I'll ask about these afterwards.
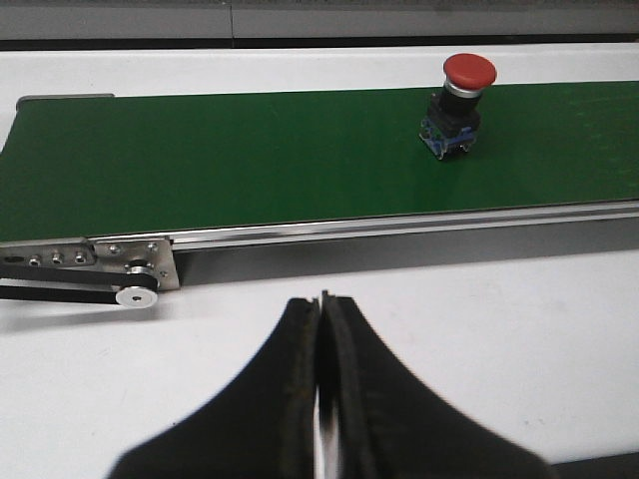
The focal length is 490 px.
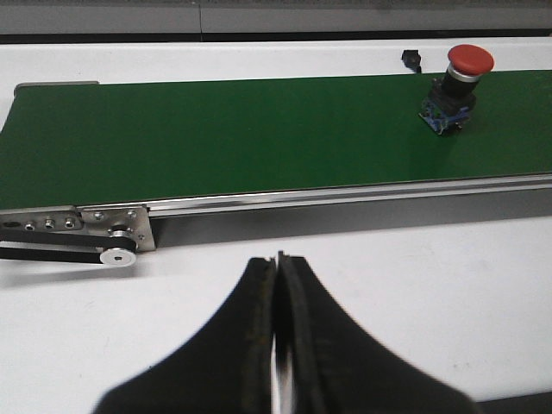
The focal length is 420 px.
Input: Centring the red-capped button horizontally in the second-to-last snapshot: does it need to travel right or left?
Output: left
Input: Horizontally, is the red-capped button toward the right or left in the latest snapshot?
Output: right
